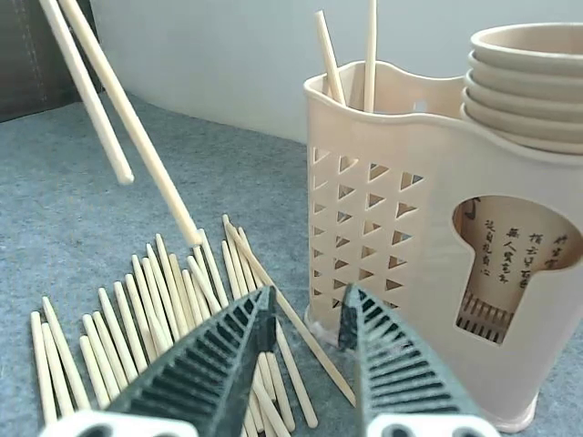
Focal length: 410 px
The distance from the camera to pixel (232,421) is 9.2 cm.
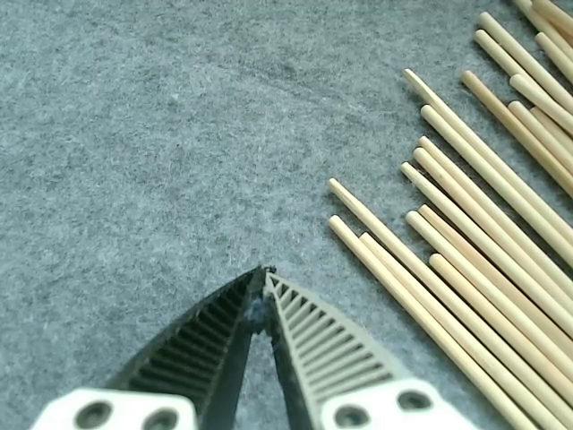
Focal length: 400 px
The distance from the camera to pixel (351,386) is 8.1 cm.
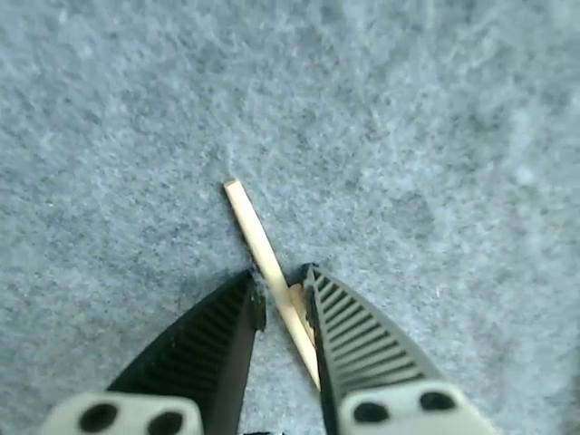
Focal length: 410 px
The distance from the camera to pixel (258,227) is 12.7 cm.
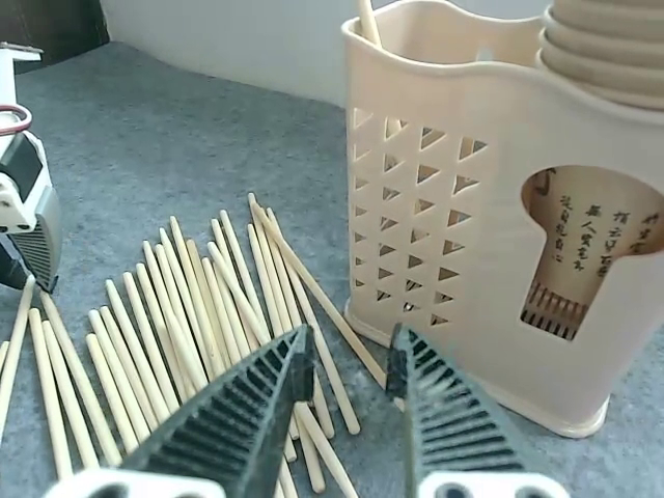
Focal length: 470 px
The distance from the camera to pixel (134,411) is 22.3 cm.
